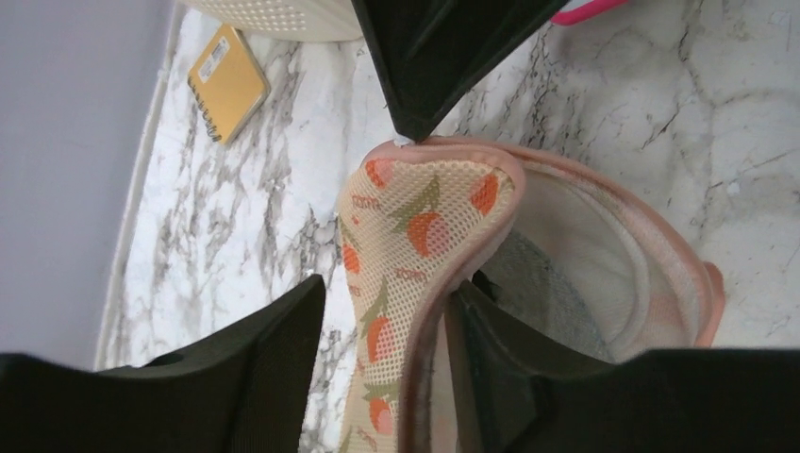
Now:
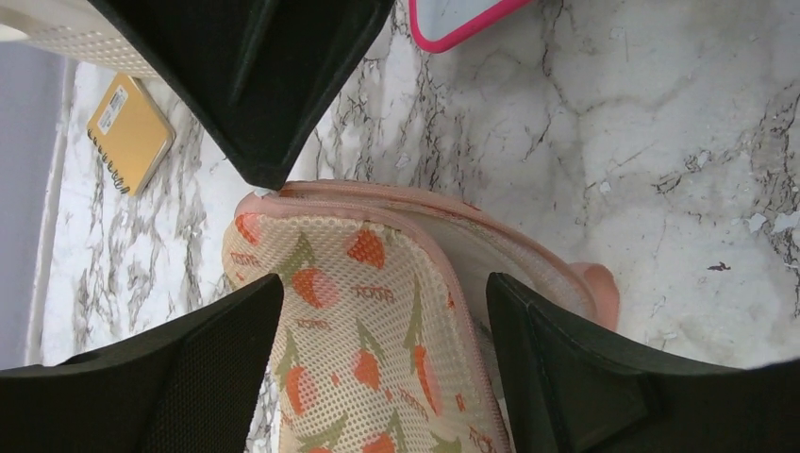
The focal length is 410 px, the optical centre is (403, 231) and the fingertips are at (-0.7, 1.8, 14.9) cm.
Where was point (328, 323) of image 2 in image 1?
[427, 275]
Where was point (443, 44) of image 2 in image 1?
[573, 17]
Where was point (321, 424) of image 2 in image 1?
[388, 376]
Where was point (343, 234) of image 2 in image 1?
[474, 177]
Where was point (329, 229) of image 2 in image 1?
[463, 172]
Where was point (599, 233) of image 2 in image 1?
[718, 237]
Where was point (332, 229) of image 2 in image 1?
[465, 172]
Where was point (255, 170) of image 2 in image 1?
[407, 121]
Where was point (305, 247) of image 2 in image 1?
[433, 191]
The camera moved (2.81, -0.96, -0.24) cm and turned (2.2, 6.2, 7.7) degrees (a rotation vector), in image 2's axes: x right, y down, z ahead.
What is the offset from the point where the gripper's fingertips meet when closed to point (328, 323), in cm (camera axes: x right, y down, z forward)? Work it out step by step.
In image 1: (427, 275)
Lens distortion: small
With the camera's turn undone = (427, 275) rotated by (-2.2, -6.2, -7.7) degrees = (389, 290)
Disparity in x = 389 − 328 = 61 px
Pixels from centre = 389 − 403 = -14 px
Depth = (focal length × move right − pixels from centre × move ahead) / disparity = (410 × 2.81 − (-14) × (-0.24)) / 61 = (1152.1 − 3.36) / 61 = 1148.74 / 61 = 18.8 cm
Right of the camera = (x − centre x) × depth / focal length = (328 − 403) × 18.8 / 410 = -3.4 cm
Down from the camera = (y − centre y) × depth / focal length = (323 − 231) × 18.8 / 410 = 4.2 cm
From the fingertips = (right, down, depth) − fingertips = (-3.4, 4.2, 18.8) − (-0.7, 1.8, 14.9) = (-2.7, 2.4, 3.9) cm
Between the fingers? no
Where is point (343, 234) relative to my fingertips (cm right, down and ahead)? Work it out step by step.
In image 1: (474, 177)
Lens distortion: small
With the camera's turn undone = (474, 177) rotated by (-2.2, -6.2, -7.7) degrees = (422, 188)
Disparity in x = 422 − 343 = 79 px
Pixels from centre = 422 − 403 = 19 px
Depth = (focal length × move right − pixels from centre × move ahead) / disparity = (410 × 2.81 − 19 × (-0.24)) / 79 = (1152.1 − (-4.56)) / 79 = 1156.66 / 79 = 14.6 cm
Right of the camera = (x − centre x) × depth / focal length = (343 − 403) × 14.6 / 410 = -2.1 cm
Down from the camera = (y − centre y) × depth / focal length = (234 − 231) × 14.6 / 410 = 0.1 cm
From the fingertips = (right, down, depth) − fingertips = (-2.1, 0.1, 14.6) − (-0.7, 1.8, 14.9) = (-1.4, -1.7, -0.3) cm
Between the fingers? maybe
